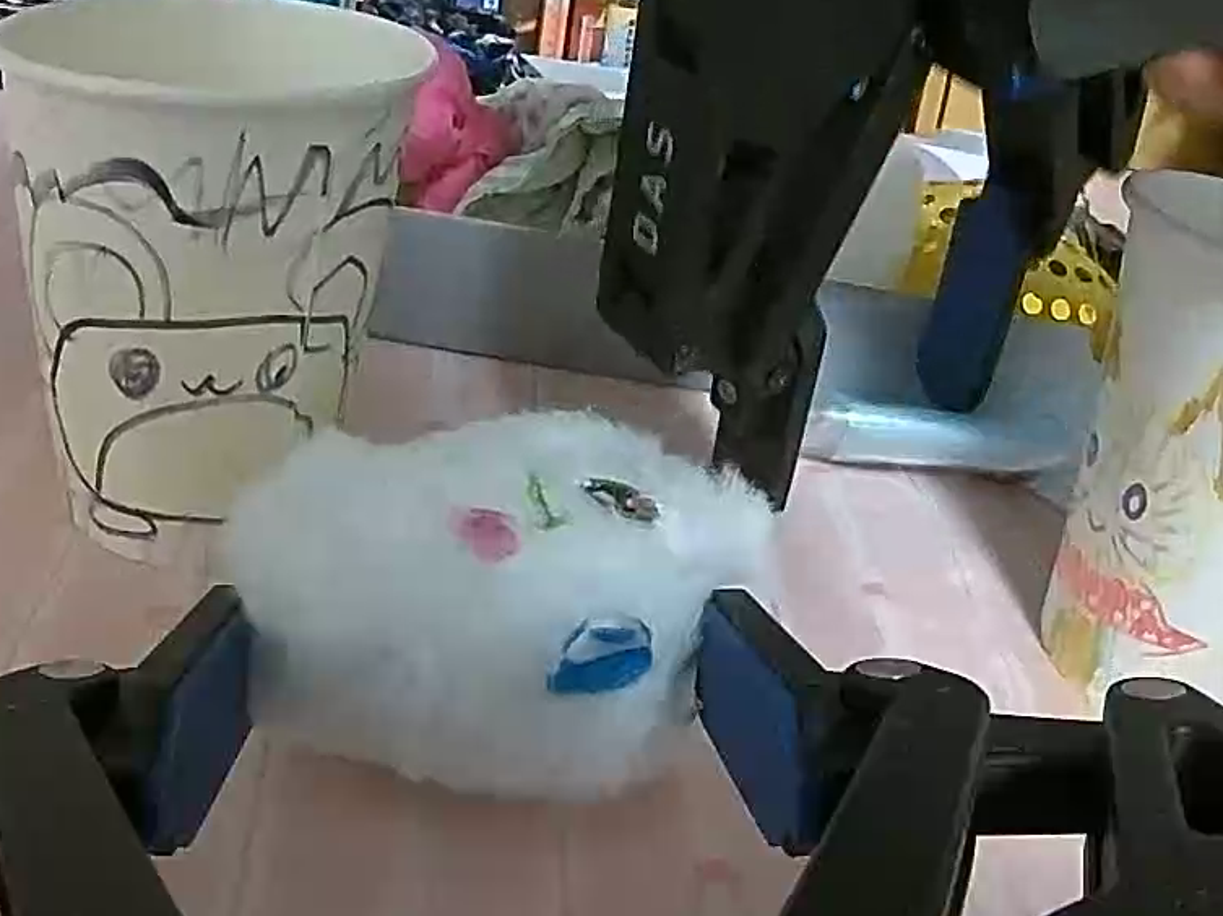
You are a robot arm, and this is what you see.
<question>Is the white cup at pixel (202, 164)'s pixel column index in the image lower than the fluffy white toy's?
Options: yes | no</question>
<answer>yes</answer>
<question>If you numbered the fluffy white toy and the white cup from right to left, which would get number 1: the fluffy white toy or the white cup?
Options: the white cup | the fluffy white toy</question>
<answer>the fluffy white toy</answer>
